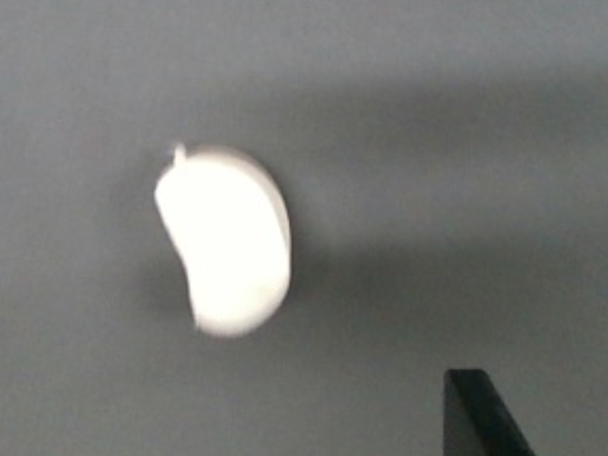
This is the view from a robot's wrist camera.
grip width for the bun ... 4.3 centimeters
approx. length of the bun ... 6.9 centimeters
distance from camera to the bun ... 29.4 centimeters
